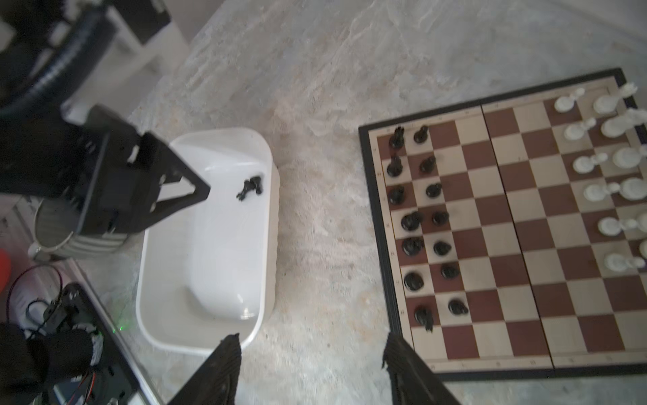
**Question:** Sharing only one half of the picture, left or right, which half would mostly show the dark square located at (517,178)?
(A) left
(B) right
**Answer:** B

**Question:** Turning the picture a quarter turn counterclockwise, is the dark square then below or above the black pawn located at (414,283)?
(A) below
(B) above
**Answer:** B

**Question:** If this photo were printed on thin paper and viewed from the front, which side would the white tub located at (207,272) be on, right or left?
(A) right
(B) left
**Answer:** B

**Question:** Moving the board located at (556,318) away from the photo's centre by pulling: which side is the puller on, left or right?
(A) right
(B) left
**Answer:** A

